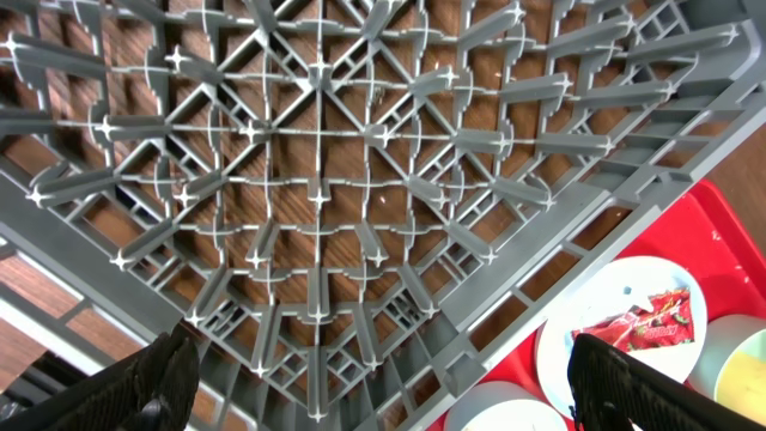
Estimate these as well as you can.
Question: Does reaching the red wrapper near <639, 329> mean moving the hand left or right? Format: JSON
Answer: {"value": "right"}

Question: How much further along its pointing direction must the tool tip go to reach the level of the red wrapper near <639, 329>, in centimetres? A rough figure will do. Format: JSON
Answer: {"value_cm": 21}

